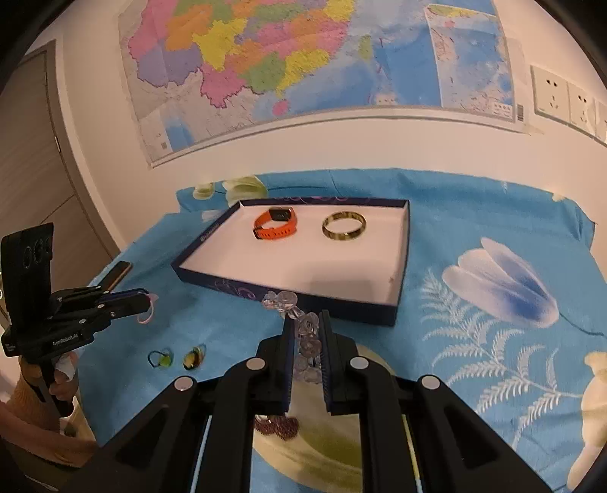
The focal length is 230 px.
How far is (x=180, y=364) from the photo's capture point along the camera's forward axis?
0.659ft

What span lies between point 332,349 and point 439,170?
369mm

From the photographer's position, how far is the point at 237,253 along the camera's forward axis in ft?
1.080

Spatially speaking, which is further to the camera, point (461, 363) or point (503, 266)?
point (503, 266)

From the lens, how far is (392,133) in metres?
0.317

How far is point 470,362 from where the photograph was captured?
0.141 meters

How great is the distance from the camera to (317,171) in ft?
1.338

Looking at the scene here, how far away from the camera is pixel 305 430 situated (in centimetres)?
13.8

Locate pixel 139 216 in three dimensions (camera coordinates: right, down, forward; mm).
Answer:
(-730, -203, 824)

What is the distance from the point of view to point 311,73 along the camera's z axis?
0.956 feet

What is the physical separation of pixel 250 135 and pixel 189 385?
0.467 metres

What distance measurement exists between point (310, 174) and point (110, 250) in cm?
132.2

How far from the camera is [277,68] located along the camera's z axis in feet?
0.982

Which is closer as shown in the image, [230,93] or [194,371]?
[194,371]

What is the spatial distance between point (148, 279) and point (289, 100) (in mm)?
399

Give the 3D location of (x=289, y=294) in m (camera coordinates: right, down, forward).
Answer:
(-0.010, 0.021, 0.152)

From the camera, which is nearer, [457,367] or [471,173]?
[457,367]
